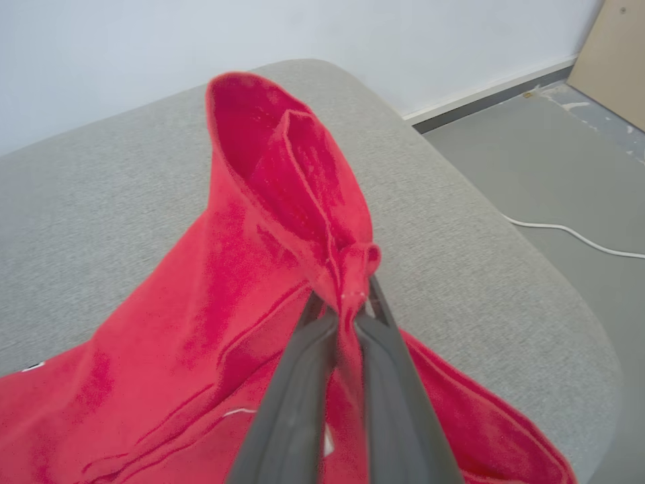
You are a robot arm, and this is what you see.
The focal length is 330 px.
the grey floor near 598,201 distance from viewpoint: 65.1 centimeters
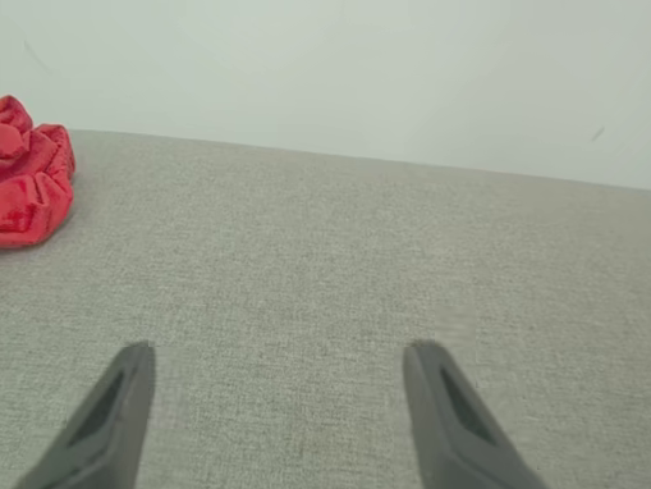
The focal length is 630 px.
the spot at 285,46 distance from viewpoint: 65.4 centimeters
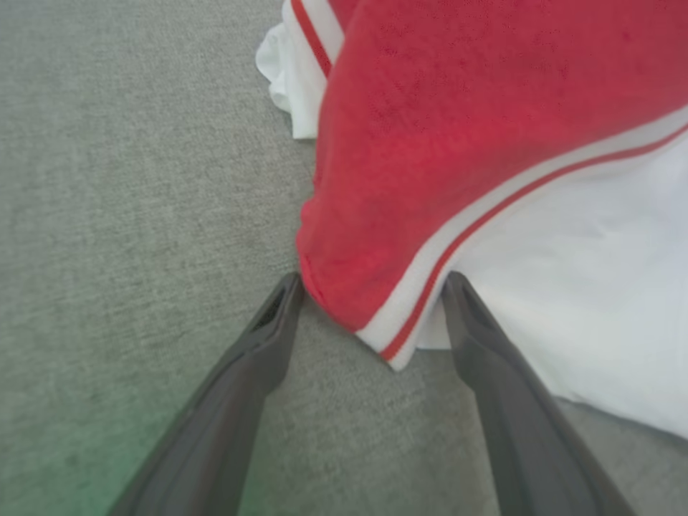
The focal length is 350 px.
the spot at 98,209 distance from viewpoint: 9.5 centimeters
